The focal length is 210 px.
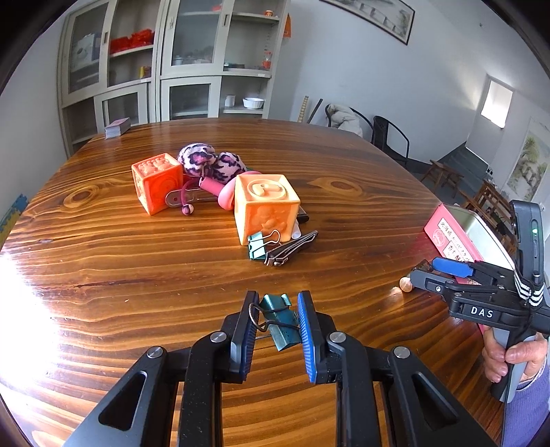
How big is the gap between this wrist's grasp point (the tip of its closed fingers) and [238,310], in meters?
0.053

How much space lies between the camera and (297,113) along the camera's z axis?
178.7 centimetres

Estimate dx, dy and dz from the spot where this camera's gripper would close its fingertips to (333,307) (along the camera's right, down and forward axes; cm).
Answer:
(5.1, 2.5, 5.1)

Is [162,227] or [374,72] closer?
[162,227]

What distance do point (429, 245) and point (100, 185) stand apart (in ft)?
1.813

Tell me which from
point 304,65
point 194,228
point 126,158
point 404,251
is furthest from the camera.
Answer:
point 304,65

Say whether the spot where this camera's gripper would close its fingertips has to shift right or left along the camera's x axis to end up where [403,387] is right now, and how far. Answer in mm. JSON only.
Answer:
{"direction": "right", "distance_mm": 39}

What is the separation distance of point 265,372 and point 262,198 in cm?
14.6

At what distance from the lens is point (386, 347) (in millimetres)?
157

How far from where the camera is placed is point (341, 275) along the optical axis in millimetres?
209

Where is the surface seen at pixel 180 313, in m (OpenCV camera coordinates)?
(-0.079, 0.058, 0.152)

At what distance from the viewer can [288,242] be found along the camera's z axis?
0.693ft

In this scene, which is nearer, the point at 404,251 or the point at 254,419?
the point at 254,419

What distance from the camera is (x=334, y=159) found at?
443 millimetres

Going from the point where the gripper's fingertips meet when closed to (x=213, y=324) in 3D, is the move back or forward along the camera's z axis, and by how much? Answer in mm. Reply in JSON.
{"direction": "forward", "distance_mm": 22}

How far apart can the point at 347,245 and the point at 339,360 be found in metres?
0.190

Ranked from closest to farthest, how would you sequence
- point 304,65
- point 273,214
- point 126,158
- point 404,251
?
point 273,214
point 404,251
point 126,158
point 304,65

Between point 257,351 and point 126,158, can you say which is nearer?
point 257,351

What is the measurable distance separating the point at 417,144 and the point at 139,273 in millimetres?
3538

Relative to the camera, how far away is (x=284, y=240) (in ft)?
0.745

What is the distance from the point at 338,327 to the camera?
0.549ft

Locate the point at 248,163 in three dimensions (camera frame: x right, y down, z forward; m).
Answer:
(-0.053, -0.137, 0.354)

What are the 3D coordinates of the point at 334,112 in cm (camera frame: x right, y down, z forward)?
(51.3, -117.2, 163.2)

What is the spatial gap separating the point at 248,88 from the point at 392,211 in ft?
5.665

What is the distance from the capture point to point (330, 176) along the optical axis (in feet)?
1.219

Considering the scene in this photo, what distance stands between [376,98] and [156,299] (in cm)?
266.5

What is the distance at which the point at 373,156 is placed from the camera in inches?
21.31
